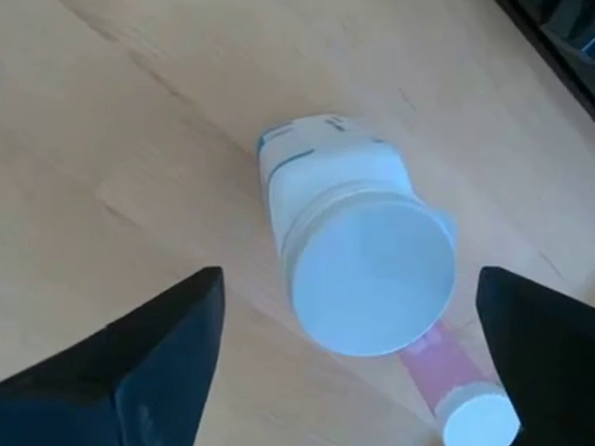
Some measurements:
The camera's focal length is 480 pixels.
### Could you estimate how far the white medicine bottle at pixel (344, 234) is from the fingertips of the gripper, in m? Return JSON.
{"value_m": 0.016}

